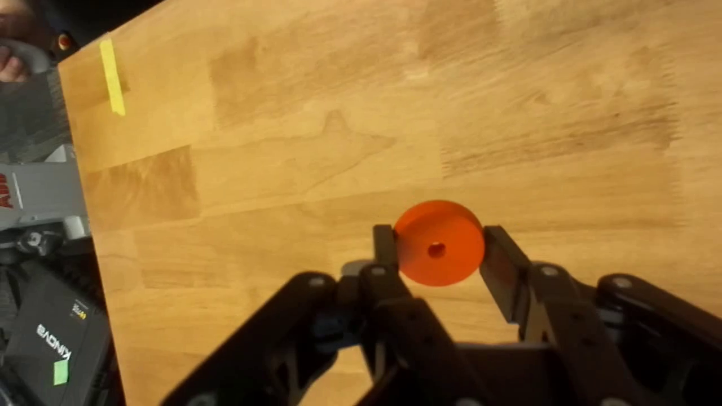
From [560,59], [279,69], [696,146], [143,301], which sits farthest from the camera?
[143,301]

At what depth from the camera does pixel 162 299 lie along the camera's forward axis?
496 millimetres

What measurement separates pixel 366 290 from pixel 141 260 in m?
0.476

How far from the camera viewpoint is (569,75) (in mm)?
248

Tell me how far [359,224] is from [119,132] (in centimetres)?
34.3

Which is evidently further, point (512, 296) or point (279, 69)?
point (279, 69)

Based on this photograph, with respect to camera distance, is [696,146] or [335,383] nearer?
[696,146]

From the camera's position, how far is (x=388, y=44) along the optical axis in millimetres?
305

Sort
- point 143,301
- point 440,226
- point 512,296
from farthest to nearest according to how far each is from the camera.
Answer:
point 143,301
point 440,226
point 512,296

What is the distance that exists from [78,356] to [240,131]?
155.8 cm

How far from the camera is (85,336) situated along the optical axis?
4.876 ft

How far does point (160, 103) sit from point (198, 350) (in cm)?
27.9

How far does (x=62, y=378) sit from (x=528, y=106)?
1.909 meters

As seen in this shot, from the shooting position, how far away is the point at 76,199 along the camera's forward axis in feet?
5.598

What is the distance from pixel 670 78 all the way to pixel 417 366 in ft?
0.772

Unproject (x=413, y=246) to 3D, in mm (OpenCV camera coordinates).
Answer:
(20, 16, 166)

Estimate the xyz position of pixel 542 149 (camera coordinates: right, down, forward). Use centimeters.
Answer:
(11.3, -3.6, 26.1)

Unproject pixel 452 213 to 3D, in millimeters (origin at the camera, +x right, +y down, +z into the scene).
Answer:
(35, 3, 160)

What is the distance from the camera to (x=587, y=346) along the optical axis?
0.087m

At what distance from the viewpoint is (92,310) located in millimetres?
1473

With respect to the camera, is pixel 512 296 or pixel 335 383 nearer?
pixel 512 296

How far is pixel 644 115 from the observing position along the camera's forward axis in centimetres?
23.3

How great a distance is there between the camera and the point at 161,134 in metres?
0.454
